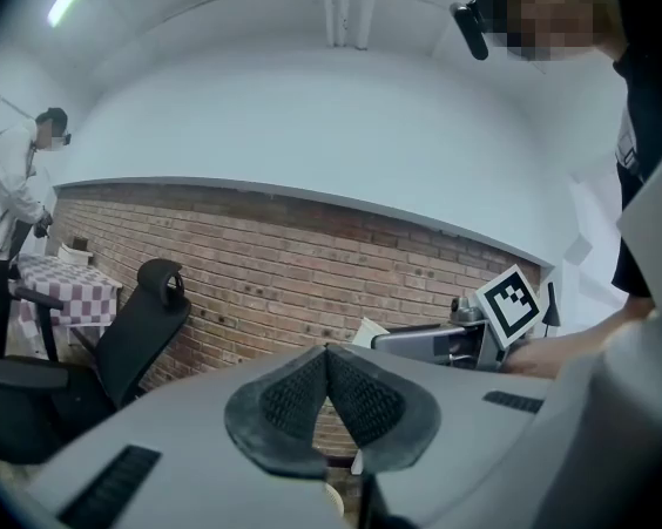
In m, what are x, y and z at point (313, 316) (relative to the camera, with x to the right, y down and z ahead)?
(-0.075, 0.232, 0.776)

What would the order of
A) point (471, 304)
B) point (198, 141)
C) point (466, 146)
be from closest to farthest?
point (471, 304)
point (198, 141)
point (466, 146)

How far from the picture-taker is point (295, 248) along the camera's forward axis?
2.616ft

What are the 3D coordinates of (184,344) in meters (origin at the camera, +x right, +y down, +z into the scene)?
(-0.755, 0.426, 0.721)

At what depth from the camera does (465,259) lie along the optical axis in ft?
2.761

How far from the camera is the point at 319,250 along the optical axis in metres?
0.803

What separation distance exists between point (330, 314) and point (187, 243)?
0.821 m

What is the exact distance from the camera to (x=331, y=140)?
0.711 metres

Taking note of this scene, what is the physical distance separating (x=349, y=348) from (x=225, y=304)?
0.839 meters

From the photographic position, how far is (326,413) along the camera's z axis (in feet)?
2.410

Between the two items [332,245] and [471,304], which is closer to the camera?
[471,304]

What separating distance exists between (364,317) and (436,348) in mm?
654

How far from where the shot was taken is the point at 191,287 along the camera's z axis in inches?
29.57

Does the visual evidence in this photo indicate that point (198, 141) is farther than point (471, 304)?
Yes

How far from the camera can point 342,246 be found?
810 millimetres

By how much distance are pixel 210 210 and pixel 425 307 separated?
119.5 cm

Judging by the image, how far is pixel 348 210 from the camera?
82.5 cm

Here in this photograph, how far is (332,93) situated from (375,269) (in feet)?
3.221

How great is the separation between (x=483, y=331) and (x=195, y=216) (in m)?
1.130

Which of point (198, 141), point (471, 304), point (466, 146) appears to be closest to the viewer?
point (471, 304)

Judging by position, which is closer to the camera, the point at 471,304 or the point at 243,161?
the point at 471,304

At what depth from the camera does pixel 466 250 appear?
846mm

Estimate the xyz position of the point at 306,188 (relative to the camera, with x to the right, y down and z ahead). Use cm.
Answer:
(-9.7, -31.4, 68.7)
